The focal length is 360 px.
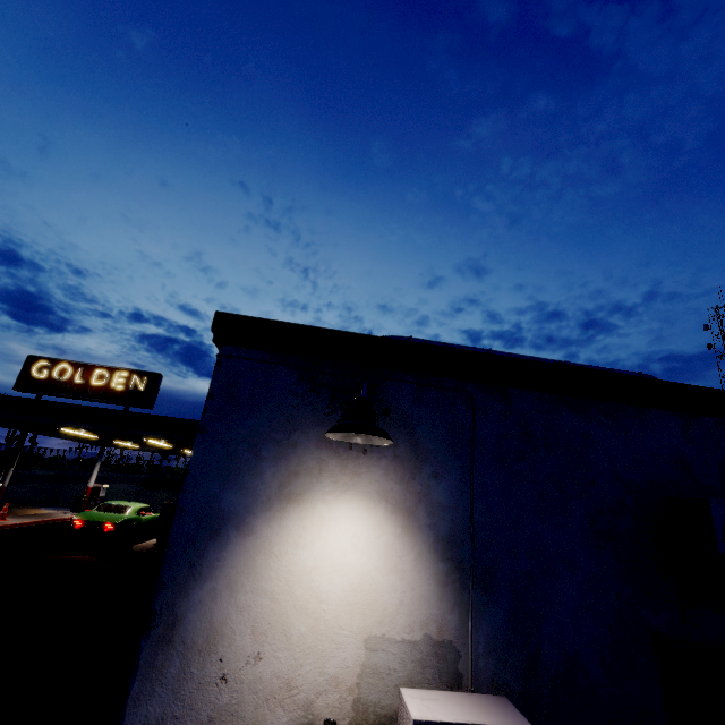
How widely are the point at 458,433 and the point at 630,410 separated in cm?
167

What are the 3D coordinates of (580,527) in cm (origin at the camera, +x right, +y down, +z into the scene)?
(175, 132, 291)

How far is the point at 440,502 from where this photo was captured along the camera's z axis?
2.84m

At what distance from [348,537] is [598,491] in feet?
6.95

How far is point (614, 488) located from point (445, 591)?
1684 mm

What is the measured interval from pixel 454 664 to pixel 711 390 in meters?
3.32

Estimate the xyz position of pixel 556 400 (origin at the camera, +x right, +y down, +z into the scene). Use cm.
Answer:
(174, 34, 325)

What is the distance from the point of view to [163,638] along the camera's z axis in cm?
235

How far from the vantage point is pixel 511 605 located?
8.75 ft

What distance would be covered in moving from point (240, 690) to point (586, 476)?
118 inches

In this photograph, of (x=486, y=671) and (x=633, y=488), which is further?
(x=633, y=488)

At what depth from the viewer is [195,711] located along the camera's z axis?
2.25 meters

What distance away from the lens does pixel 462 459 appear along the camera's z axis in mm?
2977

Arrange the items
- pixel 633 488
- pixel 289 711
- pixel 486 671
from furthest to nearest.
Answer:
1. pixel 633 488
2. pixel 486 671
3. pixel 289 711

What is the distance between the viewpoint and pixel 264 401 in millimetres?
2930

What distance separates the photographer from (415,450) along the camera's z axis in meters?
2.95

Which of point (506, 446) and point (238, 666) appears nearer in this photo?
point (238, 666)

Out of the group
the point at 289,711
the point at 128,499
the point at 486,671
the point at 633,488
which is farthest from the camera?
the point at 128,499

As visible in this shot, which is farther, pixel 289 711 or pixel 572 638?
pixel 572 638

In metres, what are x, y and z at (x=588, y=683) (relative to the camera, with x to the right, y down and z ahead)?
(1.60, 2.27, 2.56)

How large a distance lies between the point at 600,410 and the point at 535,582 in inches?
62.5

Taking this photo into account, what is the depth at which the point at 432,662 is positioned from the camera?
2.49 metres

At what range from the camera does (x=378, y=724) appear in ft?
7.70
